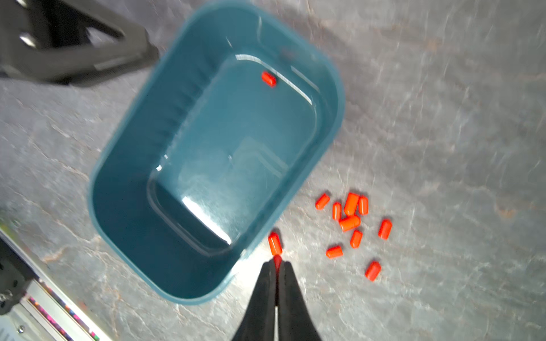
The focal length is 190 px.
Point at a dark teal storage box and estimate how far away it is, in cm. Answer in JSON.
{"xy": [207, 141], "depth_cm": 23.5}
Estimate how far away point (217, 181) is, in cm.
23.3
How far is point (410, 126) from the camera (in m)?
0.21
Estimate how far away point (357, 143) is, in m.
0.21
